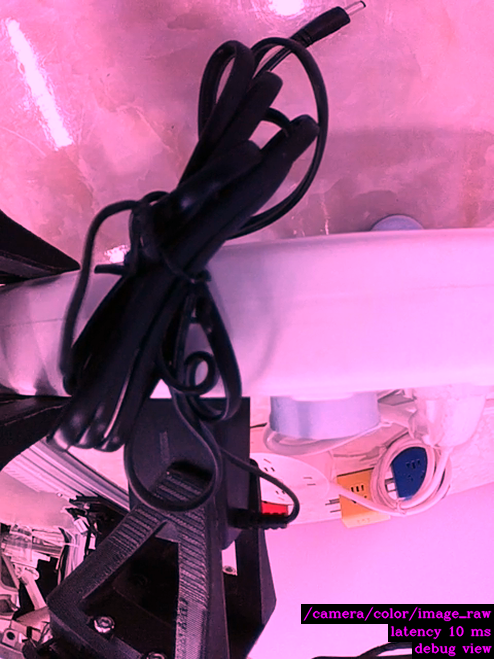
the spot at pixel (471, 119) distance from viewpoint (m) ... 0.124
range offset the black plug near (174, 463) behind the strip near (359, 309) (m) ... 0.033
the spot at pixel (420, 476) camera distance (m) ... 0.342
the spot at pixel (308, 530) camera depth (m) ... 0.662
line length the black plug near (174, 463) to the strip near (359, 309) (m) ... 0.066
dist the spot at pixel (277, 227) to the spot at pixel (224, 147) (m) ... 0.112
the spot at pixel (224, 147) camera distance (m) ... 0.062
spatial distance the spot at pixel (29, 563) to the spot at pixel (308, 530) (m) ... 1.159
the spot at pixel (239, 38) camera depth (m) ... 0.106
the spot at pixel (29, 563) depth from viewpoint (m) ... 1.038
